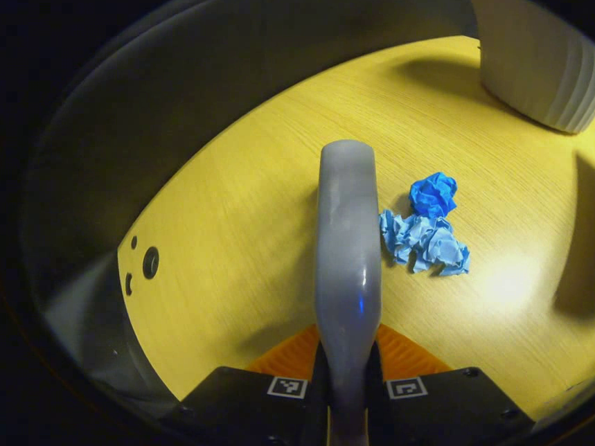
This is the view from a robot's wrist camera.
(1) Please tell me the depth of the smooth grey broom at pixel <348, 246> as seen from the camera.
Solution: About 0.103 metres
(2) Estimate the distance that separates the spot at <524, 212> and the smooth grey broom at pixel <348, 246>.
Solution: About 0.164 metres
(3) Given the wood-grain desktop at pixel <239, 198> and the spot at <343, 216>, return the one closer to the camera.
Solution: The spot at <343, 216>
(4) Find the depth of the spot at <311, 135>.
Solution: About 0.229 metres
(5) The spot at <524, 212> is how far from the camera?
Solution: About 0.111 metres
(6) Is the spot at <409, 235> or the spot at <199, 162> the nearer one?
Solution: The spot at <409, 235>
